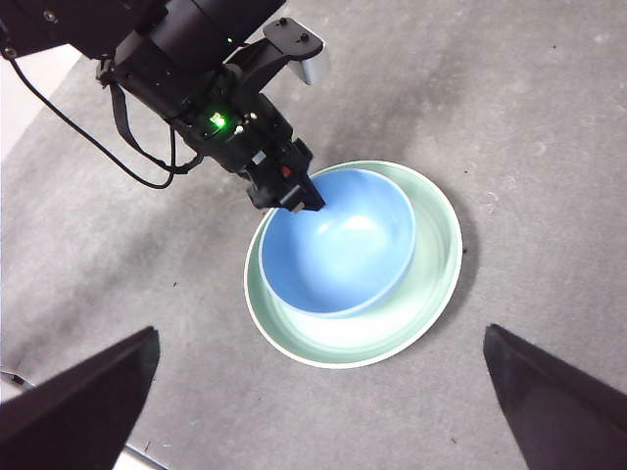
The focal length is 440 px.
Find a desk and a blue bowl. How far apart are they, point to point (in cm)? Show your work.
Desk: at (549, 117), depth ≈ 40.4 cm
Blue bowl: at (338, 243), depth ≈ 41.8 cm
Difference across the image ≈ 22.3 cm
Depth difference = 41.8 - 40.4 = 1.4 cm
Total distance = √(difference across the image² + depth difference²) = √(22.3² + 1.4²) = 22.3 cm
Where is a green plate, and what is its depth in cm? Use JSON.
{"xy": [430, 265], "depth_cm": 37.7}
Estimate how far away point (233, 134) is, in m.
0.309
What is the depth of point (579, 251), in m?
0.341
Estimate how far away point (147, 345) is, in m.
0.116
